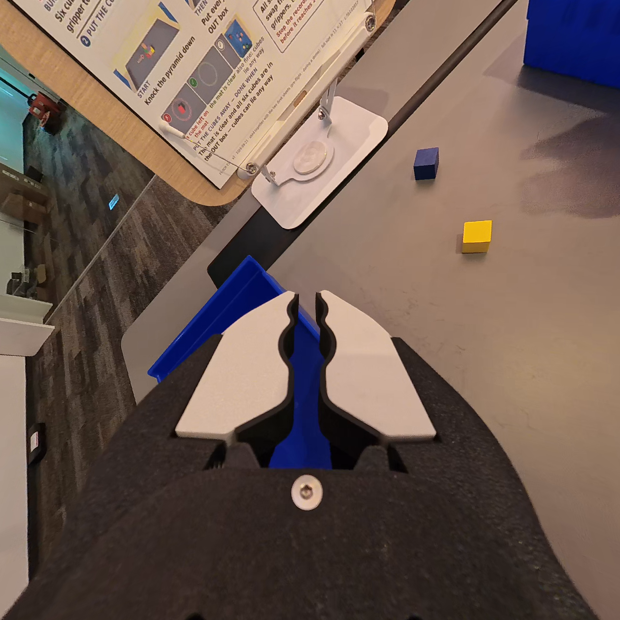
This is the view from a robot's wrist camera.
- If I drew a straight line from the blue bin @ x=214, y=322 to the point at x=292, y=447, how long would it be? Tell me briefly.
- approx 0.193 m
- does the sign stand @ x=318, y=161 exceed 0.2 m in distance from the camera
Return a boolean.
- true
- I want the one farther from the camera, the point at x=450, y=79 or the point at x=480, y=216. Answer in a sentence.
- I think the point at x=450, y=79.
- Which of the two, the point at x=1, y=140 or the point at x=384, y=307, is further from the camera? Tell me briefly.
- The point at x=1, y=140, I'd say.
